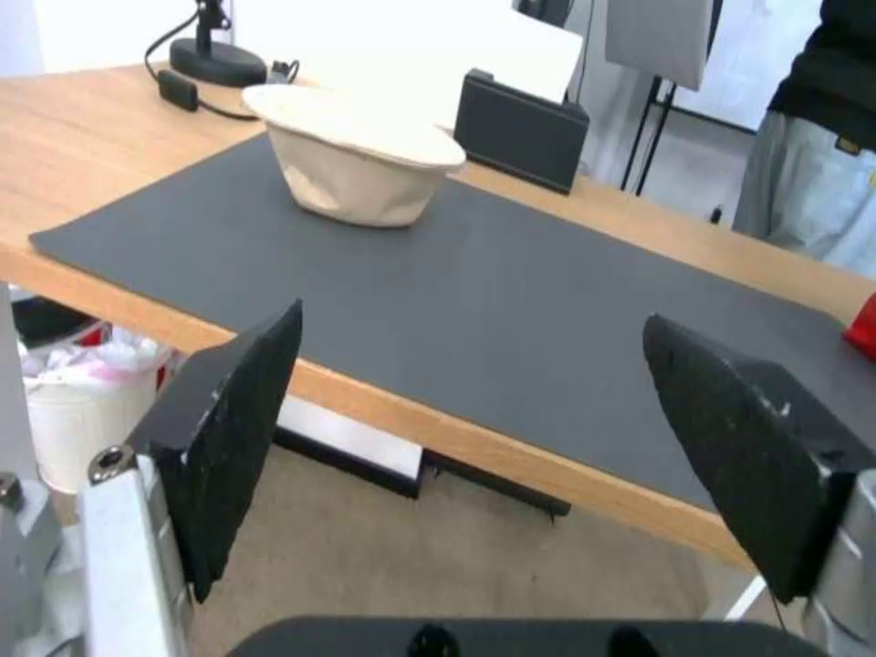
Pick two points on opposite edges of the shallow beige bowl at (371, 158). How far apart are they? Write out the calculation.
Actual size: about 17.7 cm
Opposite edges: (273, 150), (462, 166)
Size in pixels = sqrt((462 - 273)^2 + (166 - 150)^2) = 190 px
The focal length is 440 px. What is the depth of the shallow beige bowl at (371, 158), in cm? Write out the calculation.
Distance = focal length * actual size / size in pixels = 440 * 17.7 / 190 = 41.0 cm
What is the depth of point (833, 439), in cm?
8.0
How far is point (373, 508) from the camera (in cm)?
122.7
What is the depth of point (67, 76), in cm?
54.1
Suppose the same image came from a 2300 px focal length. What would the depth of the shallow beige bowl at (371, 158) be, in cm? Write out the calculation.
Distance = focal length * actual size / size in pixels = 2300 * 17.7 / 190 = 214.3 cm
